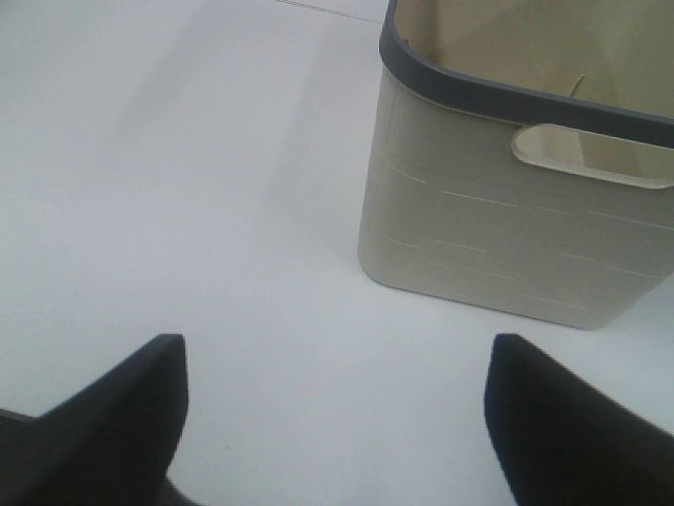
The image puts the beige basket at pixel (x=495, y=242) at a depth of 0.366 m.
The sideways correction needed to align the end effector with the beige basket at pixel (x=495, y=242) is 0.115 m right.
